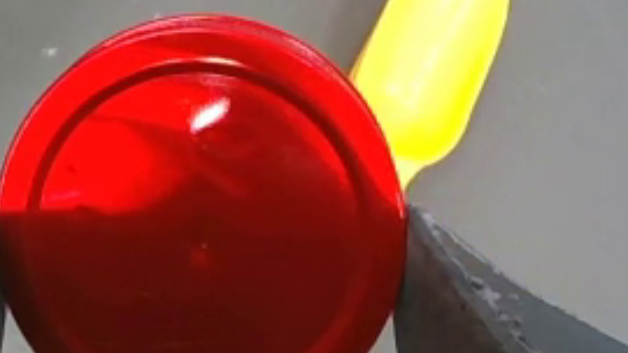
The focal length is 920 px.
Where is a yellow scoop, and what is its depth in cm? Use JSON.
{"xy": [422, 68], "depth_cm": 42.6}
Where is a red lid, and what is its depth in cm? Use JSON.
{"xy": [198, 200], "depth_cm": 13.4}
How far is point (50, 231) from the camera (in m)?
0.14
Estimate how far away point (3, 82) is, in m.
0.41
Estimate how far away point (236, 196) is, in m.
0.13
